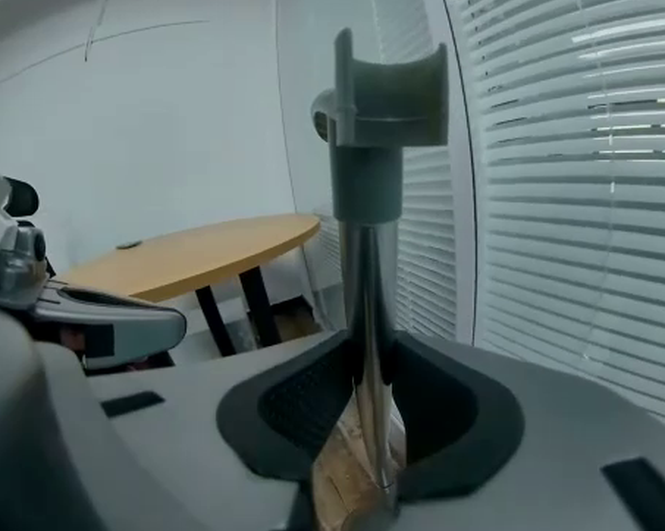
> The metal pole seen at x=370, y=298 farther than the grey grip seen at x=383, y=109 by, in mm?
approximately 30mm
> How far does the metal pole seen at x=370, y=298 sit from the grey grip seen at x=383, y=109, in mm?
approximately 64mm
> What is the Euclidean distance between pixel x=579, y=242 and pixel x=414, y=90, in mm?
approximately 223mm
